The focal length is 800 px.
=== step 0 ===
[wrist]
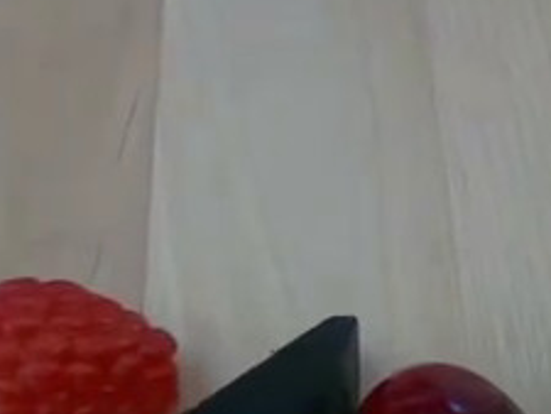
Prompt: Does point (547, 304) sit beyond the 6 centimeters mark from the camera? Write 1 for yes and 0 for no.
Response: 1

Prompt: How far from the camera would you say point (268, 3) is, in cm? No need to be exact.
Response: Approx. 14 centimeters

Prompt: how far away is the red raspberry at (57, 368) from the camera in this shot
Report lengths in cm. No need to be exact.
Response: Approx. 10 centimeters

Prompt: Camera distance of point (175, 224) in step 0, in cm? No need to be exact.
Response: Approx. 12 centimeters

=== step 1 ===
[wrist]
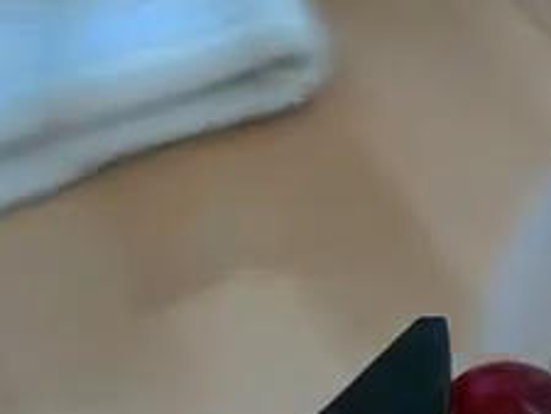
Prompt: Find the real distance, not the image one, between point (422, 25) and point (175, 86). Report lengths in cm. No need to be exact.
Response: Approx. 11 centimeters

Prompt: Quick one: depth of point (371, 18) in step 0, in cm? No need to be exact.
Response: Approx. 13 centimeters

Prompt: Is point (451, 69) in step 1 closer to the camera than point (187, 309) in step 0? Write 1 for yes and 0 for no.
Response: 0

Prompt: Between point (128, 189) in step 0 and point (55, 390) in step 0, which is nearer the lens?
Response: Point (55, 390) in step 0

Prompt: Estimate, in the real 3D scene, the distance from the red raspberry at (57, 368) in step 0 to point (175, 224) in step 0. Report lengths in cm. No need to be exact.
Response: Approx. 3 centimeters

